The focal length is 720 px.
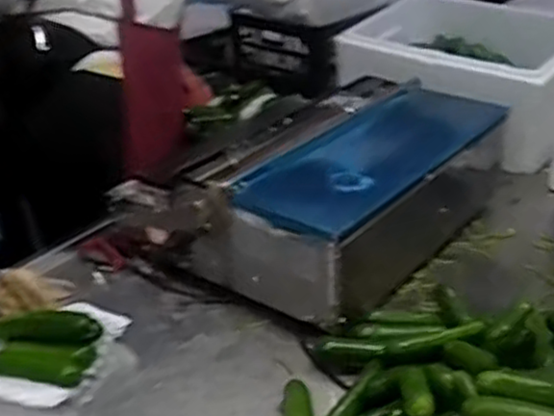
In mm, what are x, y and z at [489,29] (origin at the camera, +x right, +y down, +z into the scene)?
(419, -347, 1444)

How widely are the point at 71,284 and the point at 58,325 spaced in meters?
0.162

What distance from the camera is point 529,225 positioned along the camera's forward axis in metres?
1.154

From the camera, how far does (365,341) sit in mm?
878

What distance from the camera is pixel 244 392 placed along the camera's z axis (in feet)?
2.765

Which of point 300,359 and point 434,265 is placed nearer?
point 300,359

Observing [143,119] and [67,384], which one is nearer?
[67,384]

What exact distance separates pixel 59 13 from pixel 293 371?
82.0cm

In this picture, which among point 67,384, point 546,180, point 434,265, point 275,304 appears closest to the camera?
point 67,384

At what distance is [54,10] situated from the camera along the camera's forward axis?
4.433 ft

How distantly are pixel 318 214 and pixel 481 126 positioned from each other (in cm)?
35.3

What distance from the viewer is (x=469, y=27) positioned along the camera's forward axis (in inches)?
58.60

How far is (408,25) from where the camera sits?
156.3 centimetres

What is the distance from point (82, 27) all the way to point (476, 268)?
80.7cm

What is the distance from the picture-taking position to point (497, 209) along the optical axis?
4.061 ft

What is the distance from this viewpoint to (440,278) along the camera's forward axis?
106.8cm

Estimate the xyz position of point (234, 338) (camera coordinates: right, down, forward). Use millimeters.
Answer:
(-56, 171, 934)

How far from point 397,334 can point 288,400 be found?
0.576 ft

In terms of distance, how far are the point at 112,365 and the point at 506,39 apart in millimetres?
985

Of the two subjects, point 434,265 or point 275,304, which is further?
point 434,265

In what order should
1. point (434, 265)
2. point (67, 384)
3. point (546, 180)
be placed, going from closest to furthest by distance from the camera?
point (67, 384), point (434, 265), point (546, 180)

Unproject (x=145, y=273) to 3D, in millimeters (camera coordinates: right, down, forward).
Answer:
(-191, 98, 1063)

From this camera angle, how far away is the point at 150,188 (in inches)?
44.68
